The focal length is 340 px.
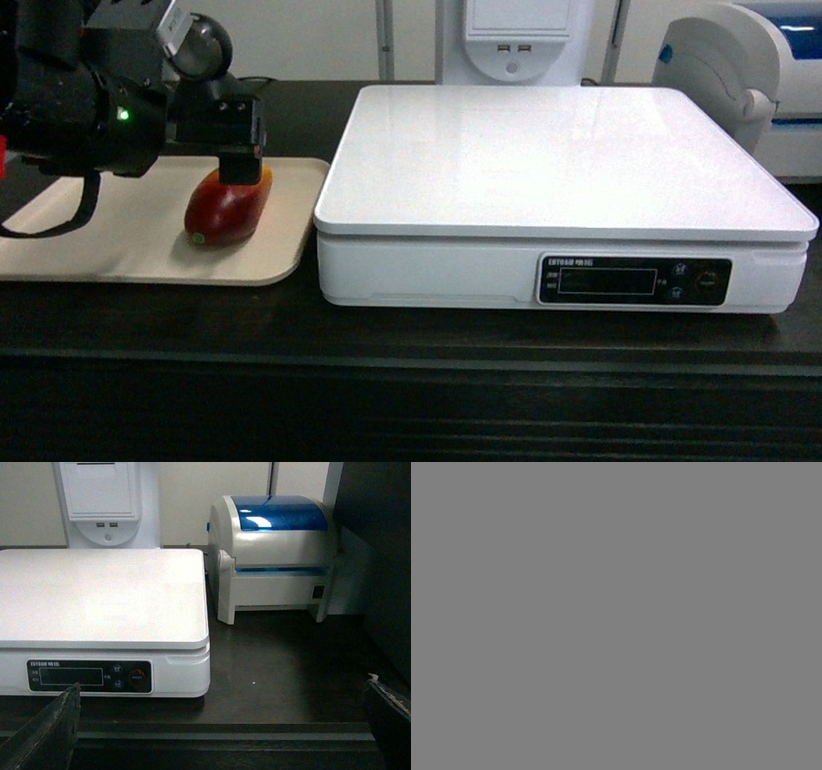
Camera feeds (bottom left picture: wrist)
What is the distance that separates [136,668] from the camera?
1.179 feet

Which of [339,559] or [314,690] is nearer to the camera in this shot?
[314,690]

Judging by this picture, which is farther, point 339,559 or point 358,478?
point 339,559

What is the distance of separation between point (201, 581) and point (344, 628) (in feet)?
0.77

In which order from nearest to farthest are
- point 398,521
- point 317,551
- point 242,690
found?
point 398,521
point 242,690
point 317,551

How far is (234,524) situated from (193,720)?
0.27 metres

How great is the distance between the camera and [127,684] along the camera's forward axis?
0.36 metres

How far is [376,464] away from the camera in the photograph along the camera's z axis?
39.3cm

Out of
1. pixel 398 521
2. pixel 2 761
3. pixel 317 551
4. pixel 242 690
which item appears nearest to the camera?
pixel 2 761

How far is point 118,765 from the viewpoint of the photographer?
43.0cm

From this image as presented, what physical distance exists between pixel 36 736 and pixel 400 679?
46.4 centimetres

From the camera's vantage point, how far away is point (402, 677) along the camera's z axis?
444mm

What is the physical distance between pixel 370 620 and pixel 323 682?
0.15 metres

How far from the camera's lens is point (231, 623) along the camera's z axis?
1.788 ft

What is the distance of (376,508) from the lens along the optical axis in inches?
15.67

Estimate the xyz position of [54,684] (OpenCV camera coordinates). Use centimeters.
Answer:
(-16.0, 7.2, 35.9)

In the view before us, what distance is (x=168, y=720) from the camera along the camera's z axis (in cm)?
37.0

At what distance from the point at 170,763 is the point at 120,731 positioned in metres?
0.11

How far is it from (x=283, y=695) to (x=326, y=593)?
0.650 ft

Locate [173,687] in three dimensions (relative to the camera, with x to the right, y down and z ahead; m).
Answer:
(-0.034, 0.078, 0.375)

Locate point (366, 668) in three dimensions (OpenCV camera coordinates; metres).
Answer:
(0.207, 0.068, 0.460)

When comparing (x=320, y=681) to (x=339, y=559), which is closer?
(x=320, y=681)

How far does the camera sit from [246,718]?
1.247 feet
